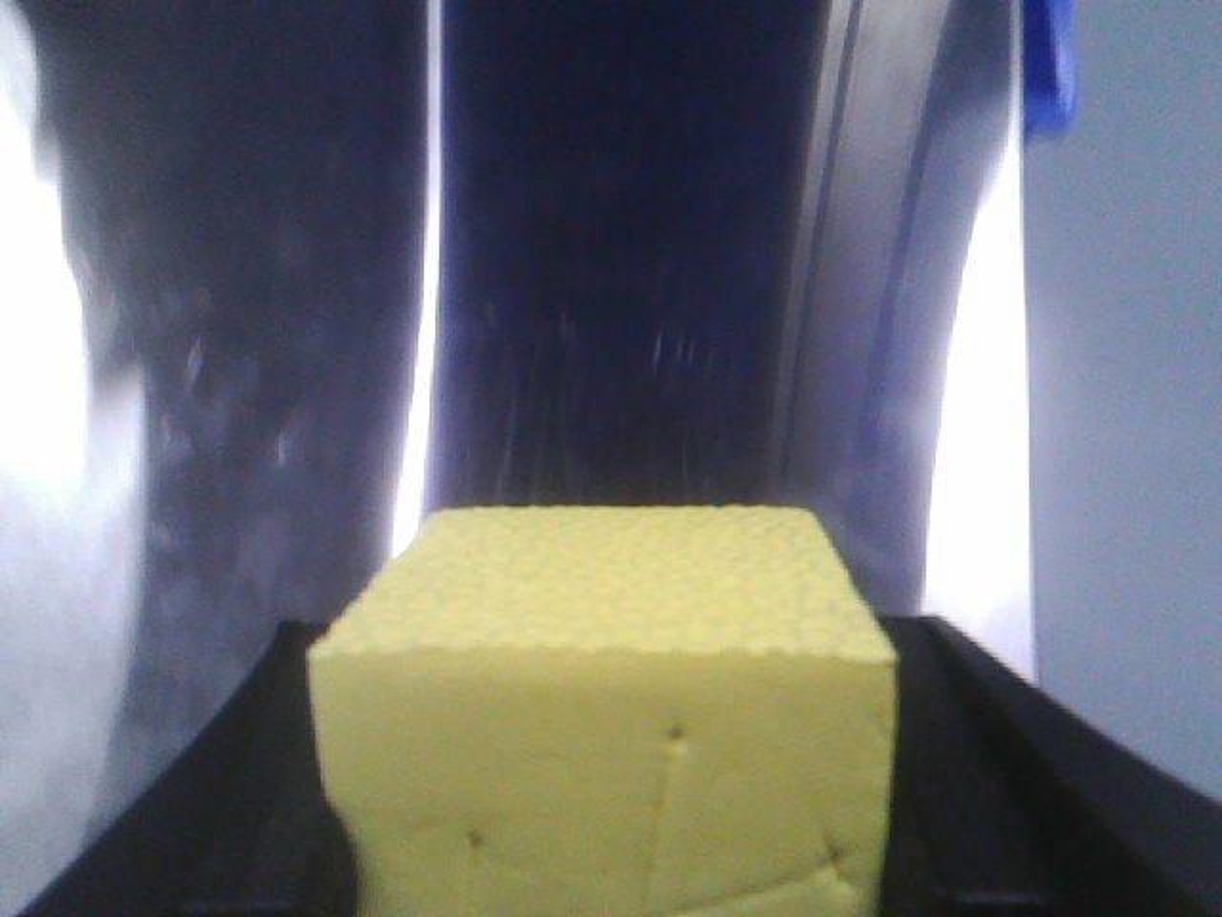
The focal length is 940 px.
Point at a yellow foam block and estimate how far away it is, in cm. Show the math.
Position in the image: (592, 711)
Opposite edges: (316, 712), (892, 712)
Size in pixels = 892 − 316 = 576 px
True size ≈ 4.8 cm
Distance = focal length × true size ÷ size in pixels = 940 × 4.8 ÷ 576 = 7.8 cm
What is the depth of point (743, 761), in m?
0.078
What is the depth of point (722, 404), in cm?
23.0
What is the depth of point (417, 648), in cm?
7.6
